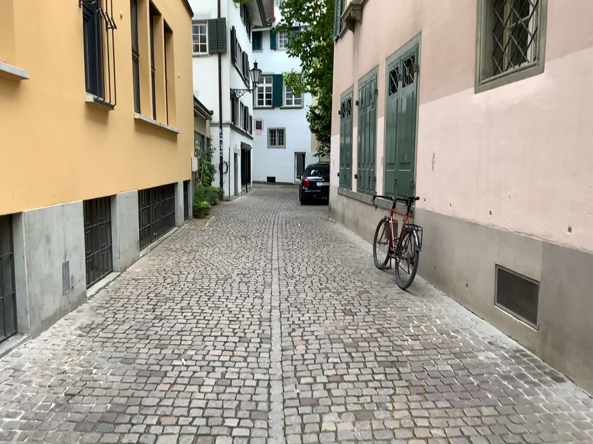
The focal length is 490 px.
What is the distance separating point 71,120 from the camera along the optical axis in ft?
15.4

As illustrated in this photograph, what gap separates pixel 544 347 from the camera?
360cm

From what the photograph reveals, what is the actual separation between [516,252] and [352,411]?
1.98m

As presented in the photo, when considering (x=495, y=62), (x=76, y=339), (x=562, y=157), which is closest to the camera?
(x=562, y=157)

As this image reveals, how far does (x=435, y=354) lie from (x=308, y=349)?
38.9 inches

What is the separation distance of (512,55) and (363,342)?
2.77 m

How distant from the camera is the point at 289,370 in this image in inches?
141

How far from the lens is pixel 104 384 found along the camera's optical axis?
323 centimetres

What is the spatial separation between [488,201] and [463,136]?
841 millimetres

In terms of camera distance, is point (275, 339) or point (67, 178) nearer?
point (275, 339)

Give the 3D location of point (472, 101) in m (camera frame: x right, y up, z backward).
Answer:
(1.74, 1.16, -4.73)

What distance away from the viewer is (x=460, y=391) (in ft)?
10.4

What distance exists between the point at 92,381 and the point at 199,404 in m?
0.78

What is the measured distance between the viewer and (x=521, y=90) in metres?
3.92

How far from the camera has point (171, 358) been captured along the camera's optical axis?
3.70m

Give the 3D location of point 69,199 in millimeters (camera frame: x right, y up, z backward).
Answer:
(-2101, 221, -4664)

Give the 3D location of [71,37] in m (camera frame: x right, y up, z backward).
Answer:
(-2.07, 1.75, -4.64)

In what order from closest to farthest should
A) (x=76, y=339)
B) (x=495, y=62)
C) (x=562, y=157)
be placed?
(x=562, y=157) < (x=76, y=339) < (x=495, y=62)

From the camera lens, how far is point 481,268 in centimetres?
453

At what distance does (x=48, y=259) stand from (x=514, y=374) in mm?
3797

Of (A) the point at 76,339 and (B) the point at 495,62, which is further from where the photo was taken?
(B) the point at 495,62

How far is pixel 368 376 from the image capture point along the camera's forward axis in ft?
11.3

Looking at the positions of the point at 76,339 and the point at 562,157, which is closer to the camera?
the point at 562,157
